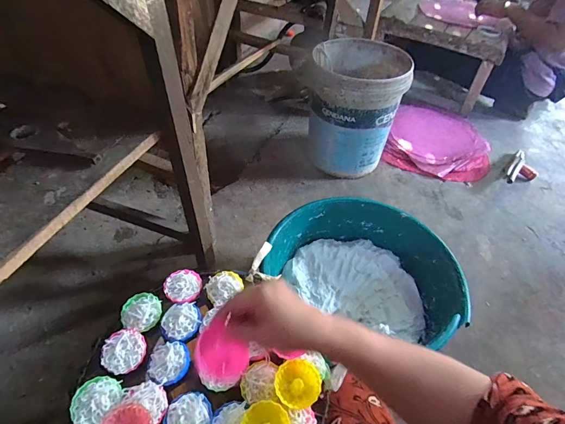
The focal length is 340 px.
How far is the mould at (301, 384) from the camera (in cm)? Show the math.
Endpoints: (298, 358), (298, 410)
True span: about 7.2 cm
Apparent span = 410 - 358 = 52 px
Depth = focal length * true span / apparent span = 340 * 7.2 / 52 = 47.1 cm
